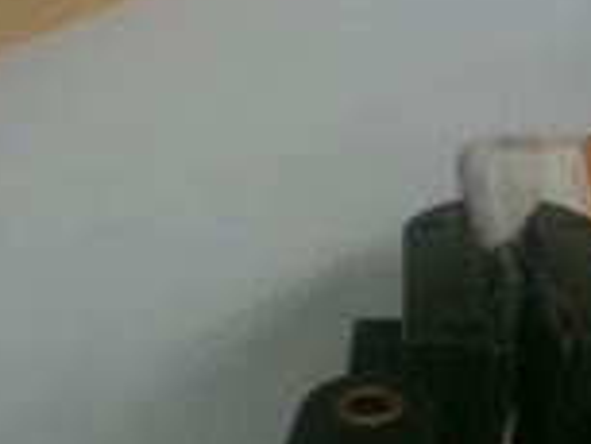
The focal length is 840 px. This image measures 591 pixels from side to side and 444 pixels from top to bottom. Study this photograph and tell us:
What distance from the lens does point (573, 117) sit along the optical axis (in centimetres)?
17.6

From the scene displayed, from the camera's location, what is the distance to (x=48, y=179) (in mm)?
184

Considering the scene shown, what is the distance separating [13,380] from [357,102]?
88mm

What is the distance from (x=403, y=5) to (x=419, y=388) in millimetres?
144

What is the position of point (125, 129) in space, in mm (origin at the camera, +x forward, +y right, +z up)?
(189, -36, 20)

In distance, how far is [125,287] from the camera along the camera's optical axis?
0.167 m

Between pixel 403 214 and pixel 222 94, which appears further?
pixel 222 94

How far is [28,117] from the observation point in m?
0.194

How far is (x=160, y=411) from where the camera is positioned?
0.152 meters

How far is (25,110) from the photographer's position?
195 mm

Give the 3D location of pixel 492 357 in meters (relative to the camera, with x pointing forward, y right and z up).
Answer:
(0.077, 0.019, -0.013)

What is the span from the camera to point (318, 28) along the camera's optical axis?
0.651ft

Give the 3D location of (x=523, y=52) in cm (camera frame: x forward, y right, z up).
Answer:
(18.7, 5.2, 3.9)

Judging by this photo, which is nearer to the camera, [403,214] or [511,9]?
[403,214]

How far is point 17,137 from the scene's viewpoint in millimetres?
191

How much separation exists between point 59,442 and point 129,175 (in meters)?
0.057

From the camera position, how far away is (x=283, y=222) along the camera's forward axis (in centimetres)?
17.0

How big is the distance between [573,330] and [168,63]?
0.140 metres

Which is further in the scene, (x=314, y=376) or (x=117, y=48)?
(x=117, y=48)

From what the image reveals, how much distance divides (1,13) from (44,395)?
0.425ft

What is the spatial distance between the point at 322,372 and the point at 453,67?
0.078 m
